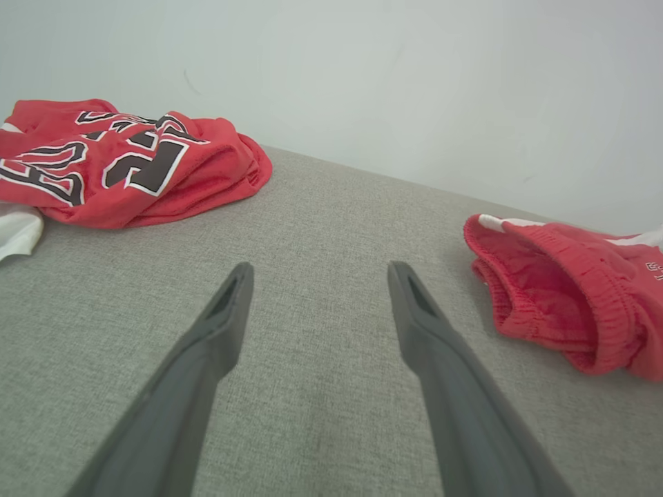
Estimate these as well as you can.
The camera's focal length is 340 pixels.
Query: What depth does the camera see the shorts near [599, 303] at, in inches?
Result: 7.0
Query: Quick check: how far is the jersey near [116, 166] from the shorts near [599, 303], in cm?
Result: 32.0
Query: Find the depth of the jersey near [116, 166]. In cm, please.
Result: 24.2
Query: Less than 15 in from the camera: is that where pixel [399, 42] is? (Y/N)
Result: N
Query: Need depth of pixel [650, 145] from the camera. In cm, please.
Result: 53.3
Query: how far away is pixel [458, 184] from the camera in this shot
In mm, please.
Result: 599
